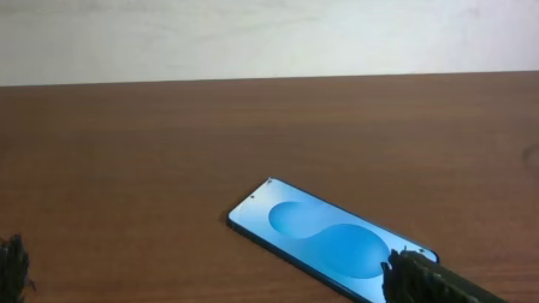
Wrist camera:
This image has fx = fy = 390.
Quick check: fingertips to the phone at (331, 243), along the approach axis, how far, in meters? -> 0.173 meters
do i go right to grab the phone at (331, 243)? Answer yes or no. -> Yes
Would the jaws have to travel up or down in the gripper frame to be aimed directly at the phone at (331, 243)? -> Down
